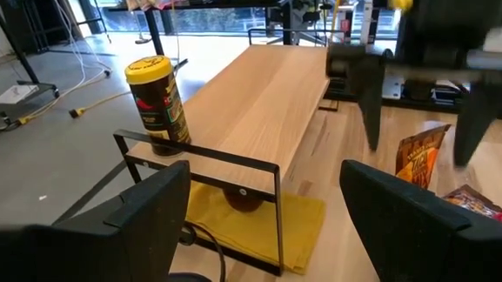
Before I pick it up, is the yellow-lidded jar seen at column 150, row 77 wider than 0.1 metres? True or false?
False
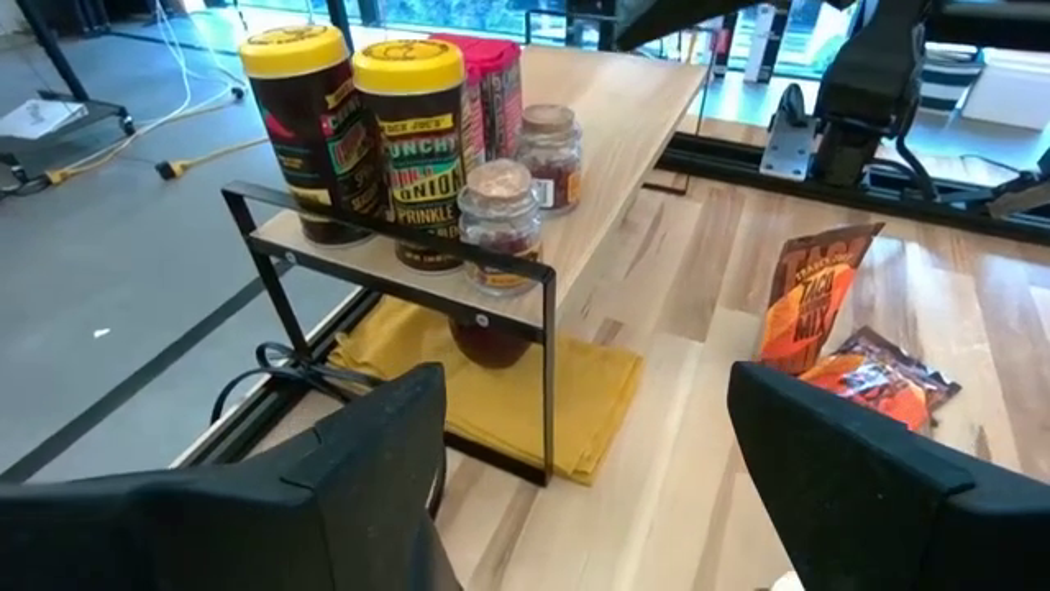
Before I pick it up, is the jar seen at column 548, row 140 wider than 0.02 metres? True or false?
True
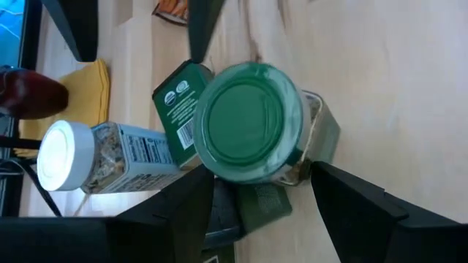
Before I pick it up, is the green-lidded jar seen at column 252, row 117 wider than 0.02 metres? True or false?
True
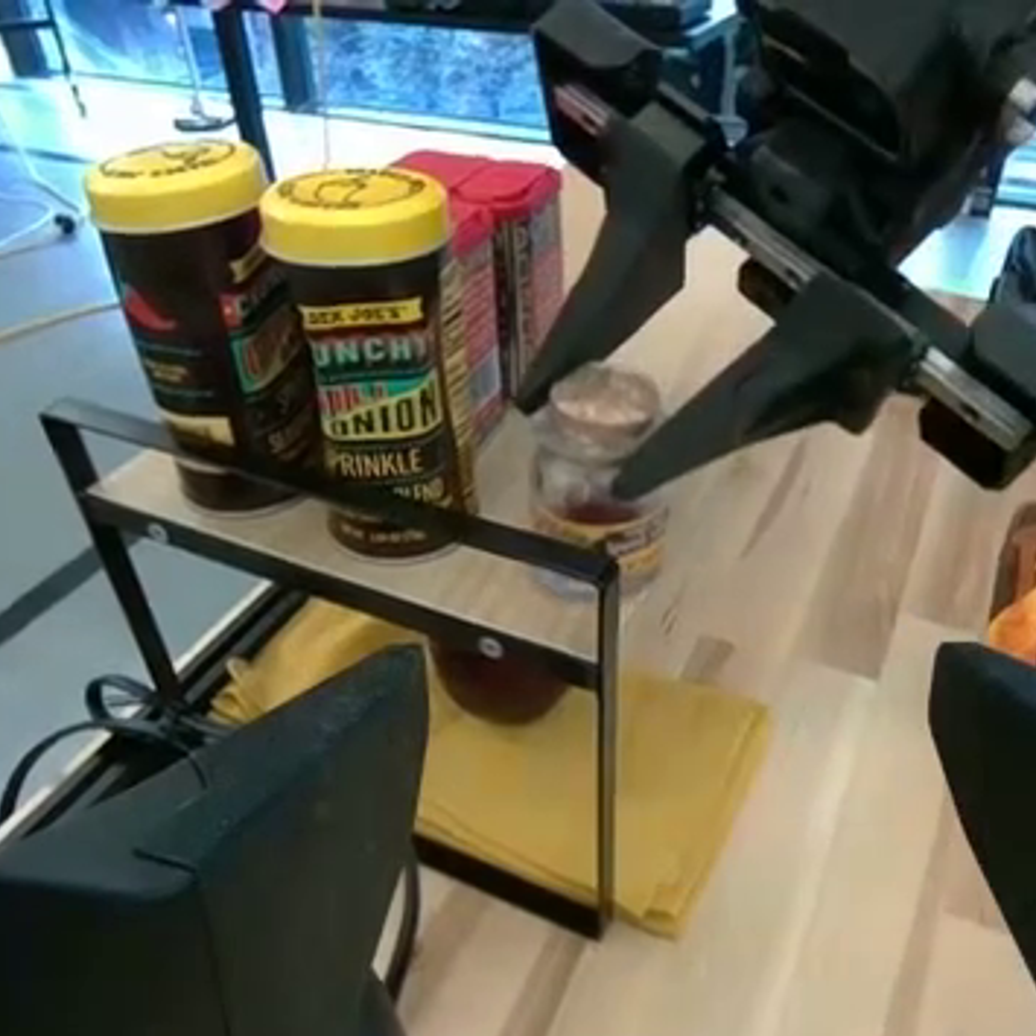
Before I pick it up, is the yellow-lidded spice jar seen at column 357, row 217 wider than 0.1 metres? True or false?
False
